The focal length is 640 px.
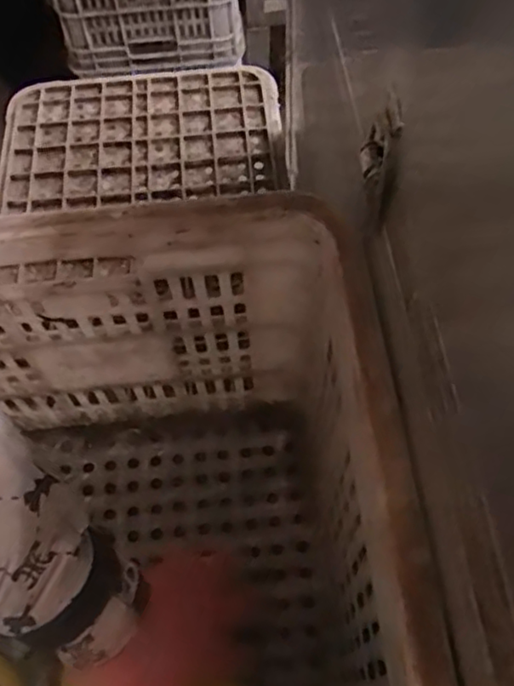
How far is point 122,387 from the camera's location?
535 millimetres

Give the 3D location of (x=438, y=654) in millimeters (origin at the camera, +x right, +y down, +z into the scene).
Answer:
(72, 124, 253)

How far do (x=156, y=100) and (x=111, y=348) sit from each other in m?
0.49

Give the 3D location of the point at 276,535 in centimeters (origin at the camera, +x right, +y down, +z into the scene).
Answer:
(1.5, 16.4, 54.1)

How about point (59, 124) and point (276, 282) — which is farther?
point (59, 124)

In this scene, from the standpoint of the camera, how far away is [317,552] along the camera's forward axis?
53.5cm

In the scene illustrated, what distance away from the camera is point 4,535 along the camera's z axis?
30.4 centimetres

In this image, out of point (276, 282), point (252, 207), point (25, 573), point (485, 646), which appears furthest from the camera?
point (276, 282)

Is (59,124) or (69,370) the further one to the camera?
(59,124)

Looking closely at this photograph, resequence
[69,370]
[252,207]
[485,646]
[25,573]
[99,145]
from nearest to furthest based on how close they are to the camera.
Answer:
[485,646] < [25,573] < [252,207] < [69,370] < [99,145]

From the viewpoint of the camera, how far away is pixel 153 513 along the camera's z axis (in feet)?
1.82

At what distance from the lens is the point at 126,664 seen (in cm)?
39.4

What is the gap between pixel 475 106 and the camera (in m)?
0.74

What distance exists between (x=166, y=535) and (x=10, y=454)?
0.27 meters

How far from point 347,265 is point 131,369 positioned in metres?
0.23

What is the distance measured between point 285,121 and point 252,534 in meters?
0.51

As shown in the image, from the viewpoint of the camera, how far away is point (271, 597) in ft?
1.71

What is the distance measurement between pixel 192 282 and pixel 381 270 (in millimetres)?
144

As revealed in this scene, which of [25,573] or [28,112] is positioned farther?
[28,112]

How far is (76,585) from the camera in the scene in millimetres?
344

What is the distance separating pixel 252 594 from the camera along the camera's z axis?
1.714 ft

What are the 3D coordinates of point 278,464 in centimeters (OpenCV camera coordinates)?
(1.9, 11.0, 57.5)

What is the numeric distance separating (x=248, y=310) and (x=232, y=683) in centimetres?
25.8
